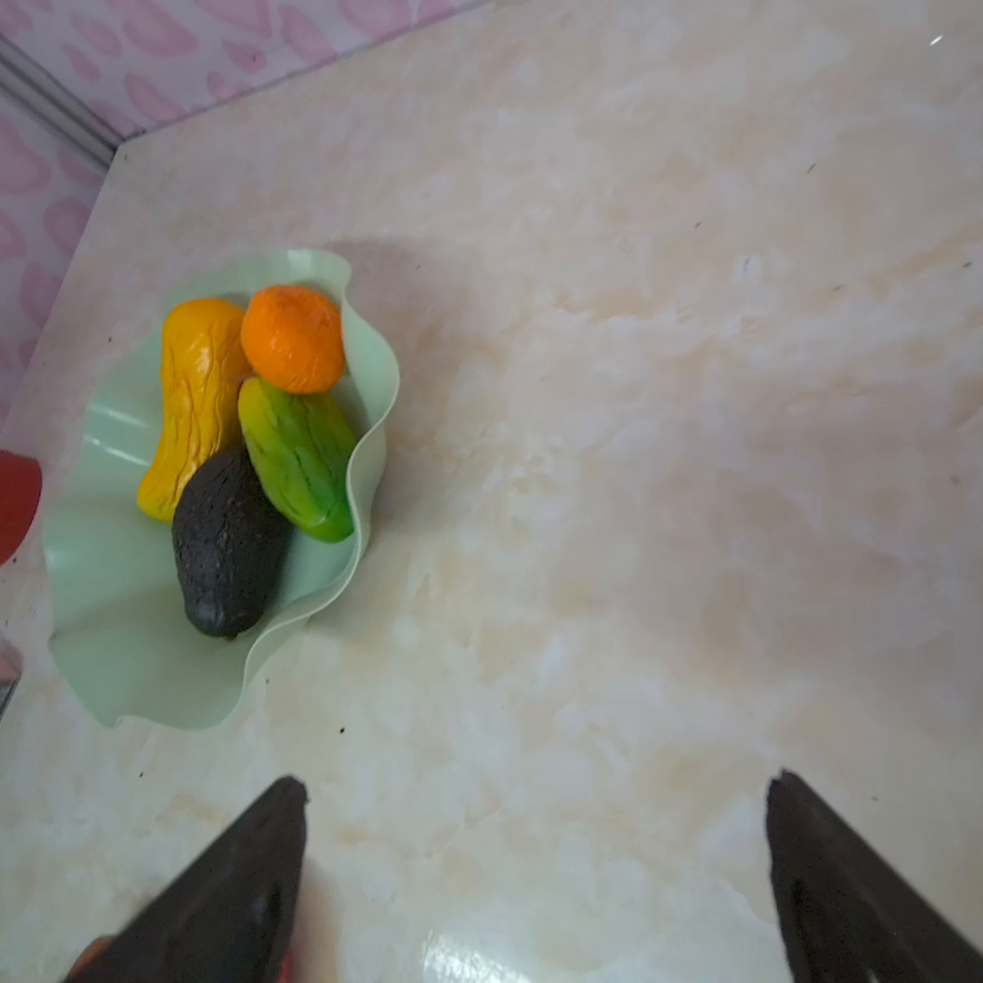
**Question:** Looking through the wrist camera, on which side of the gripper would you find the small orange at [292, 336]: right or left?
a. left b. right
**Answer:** a.

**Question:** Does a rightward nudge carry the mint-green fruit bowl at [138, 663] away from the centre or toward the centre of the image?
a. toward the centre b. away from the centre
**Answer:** a.

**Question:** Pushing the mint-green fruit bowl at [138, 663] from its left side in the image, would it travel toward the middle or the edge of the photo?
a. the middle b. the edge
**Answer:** a.

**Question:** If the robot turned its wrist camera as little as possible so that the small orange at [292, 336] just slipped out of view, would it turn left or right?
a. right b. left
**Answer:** a.

